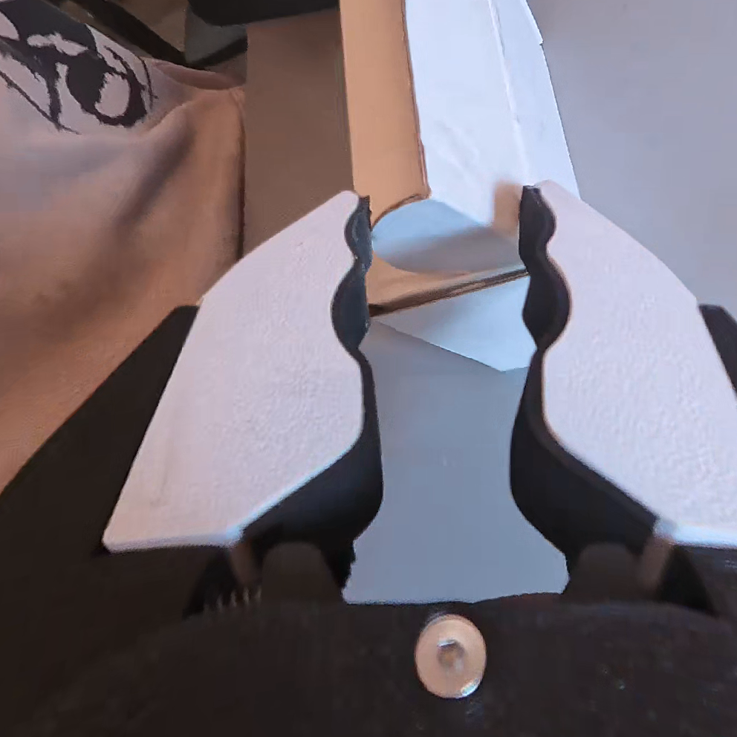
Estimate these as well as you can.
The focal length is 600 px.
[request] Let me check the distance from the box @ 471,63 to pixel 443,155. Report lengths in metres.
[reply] Around 0.036 metres.
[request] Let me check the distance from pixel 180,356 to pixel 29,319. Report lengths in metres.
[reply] Around 0.253 metres.
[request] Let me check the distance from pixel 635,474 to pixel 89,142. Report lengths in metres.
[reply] Around 0.346 metres.
